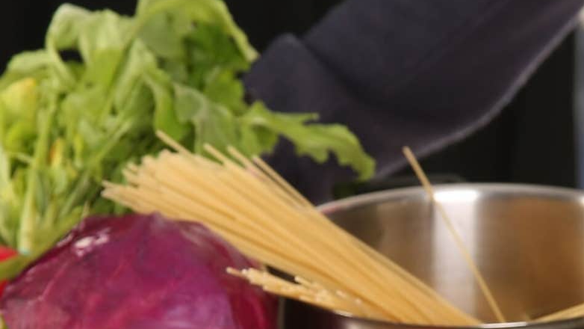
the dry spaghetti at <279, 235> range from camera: 99 cm.
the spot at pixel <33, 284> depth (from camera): 98 cm.
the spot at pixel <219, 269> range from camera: 98 cm.
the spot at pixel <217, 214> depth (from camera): 101 cm.
